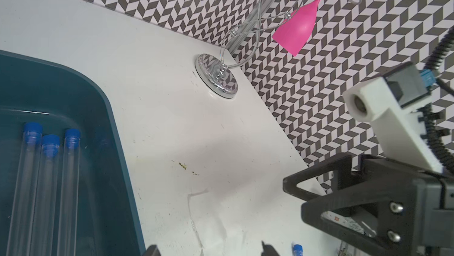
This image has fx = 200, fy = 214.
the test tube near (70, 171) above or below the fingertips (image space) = above
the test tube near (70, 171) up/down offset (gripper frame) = 0.053 m down
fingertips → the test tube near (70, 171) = 0.202 m
